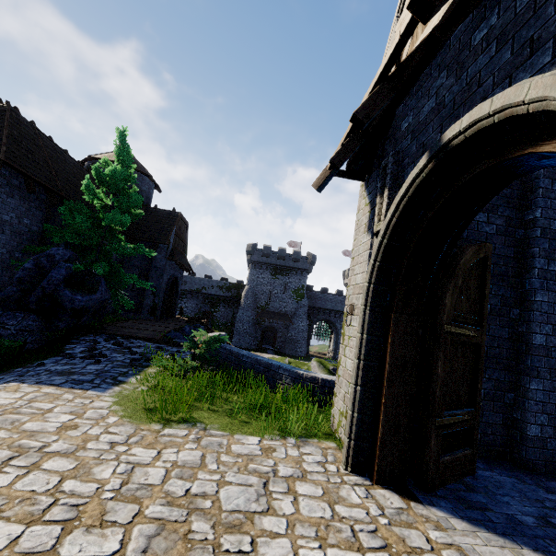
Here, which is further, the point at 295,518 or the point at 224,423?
the point at 224,423

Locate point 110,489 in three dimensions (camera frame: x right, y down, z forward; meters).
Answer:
(-1.66, 2.11, 2.92)

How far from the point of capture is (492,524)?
320cm

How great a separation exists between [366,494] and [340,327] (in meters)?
50.8

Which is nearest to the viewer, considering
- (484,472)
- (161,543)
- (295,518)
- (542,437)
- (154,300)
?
(161,543)

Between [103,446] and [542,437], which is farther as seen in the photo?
[542,437]

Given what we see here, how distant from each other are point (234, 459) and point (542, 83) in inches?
184

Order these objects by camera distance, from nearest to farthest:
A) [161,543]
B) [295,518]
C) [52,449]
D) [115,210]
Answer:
[161,543], [295,518], [52,449], [115,210]

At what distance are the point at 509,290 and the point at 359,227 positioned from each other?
2.95 metres

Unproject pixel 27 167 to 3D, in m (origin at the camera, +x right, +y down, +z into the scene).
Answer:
(-10.14, -4.43, 12.04)

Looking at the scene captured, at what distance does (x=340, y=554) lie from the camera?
2498mm

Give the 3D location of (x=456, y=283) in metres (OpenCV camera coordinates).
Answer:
(2.43, 0.08, 4.00)

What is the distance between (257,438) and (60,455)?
2524 millimetres

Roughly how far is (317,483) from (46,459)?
3085mm

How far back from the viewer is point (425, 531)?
9.69ft

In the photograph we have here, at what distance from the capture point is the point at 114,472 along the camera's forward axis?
10.5 ft

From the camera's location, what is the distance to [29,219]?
42.7 ft

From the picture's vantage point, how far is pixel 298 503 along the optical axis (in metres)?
3.12

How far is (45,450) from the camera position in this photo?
3415 millimetres

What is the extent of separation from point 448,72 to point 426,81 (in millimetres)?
565

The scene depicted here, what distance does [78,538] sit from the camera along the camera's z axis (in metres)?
2.30

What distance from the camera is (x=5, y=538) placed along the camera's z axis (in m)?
2.20

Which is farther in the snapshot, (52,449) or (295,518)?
(52,449)
